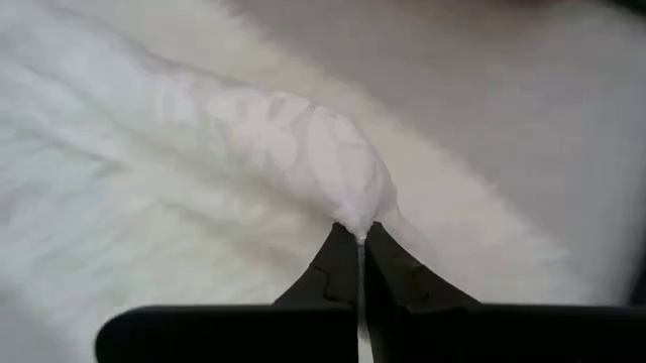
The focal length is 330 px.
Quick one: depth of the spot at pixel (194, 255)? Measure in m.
0.220 m or so.
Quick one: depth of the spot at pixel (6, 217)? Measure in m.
0.233 m or so.
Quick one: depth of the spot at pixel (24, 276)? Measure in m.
0.222 m or so.
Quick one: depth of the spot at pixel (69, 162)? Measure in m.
0.245 m or so.
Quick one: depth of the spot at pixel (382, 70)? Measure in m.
0.270 m or so.
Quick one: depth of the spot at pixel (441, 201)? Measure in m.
0.239 m or so.
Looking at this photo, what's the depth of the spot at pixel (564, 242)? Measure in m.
Its depth is about 0.228 m.
